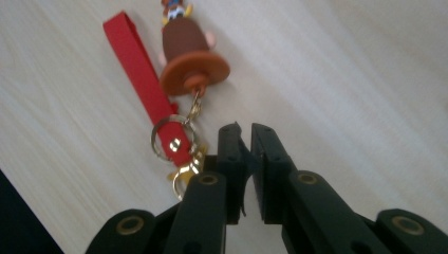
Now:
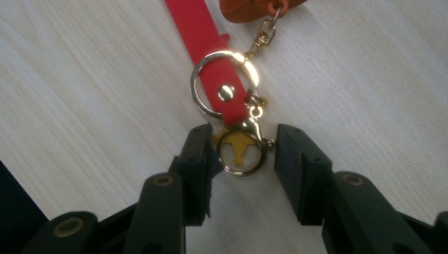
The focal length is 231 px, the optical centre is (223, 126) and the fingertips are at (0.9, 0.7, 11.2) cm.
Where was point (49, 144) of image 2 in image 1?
[56, 184]
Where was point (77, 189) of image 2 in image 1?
[77, 218]
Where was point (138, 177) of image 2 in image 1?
[120, 207]
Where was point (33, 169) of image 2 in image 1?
[45, 203]
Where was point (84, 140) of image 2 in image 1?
[81, 180]
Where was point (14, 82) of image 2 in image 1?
[34, 140]
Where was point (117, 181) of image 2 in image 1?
[106, 211]
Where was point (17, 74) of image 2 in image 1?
[36, 135]
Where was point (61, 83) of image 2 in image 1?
[66, 140]
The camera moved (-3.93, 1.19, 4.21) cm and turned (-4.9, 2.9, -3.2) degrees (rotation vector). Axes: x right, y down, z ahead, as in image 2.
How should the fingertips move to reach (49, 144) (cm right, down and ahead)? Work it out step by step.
In image 1: (56, 184)
Lens distortion: small
Without the rotation = (56, 184) rotated by (4.9, -2.9, 3.2) degrees = (38, 155)
Parallax in x = 38 - 49 = -11 px
Pixels from centre = 38 - 223 = -185 px
Depth = (focal length * move right - pixels from centre * move ahead) / parallax = (231 * (-3.93) - (-185) * 4.21) / (-11) = (-907.83 - (-778.85)) / (-11) = -128.98 / (-11) = 11.7 cm
Right of the camera ~ -9.0 cm
Down from the camera ~ 0.9 cm
Offset = (right, down, depth) - fingertips = (-9.0, 0.9, 11.7) - (0.9, 0.7, 11.2) = (-9.9, 0.2, 0.5) cm
Is that point where the fingertips would close? no
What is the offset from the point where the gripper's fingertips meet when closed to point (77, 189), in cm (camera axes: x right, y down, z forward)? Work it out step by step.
In image 1: (77, 218)
Lens distortion: small
Without the rotation = (77, 218) rotated by (4.9, -2.9, 3.2) degrees = (60, 190)
Parallax in x = 60 - 77 = -17 px
Pixels from centre = 60 - 223 = -163 px
Depth = (focal length * move right - pixels from centre * move ahead) / parallax = (231 * (-3.93) - (-163) * 4.21) / (-17) = (-907.83 - (-686.23)) / (-17) = -221.6 / (-17) = 13.0 cm
Right of the camera = (x - centre x) * depth / focal length = (77 - 223) * 13.0 / 231 = -8.2 cm
Down from the camera = (y - centre y) * depth / focal length = (189 - 126) * 13.0 / 231 = 3.5 cm
Offset = (right, down, depth) - fingertips = (-8.2, 3.5, 13.0) - (0.9, 0.7, 11.2) = (-9.1, 2.8, 1.8) cm
Is that point where the fingertips would close? no
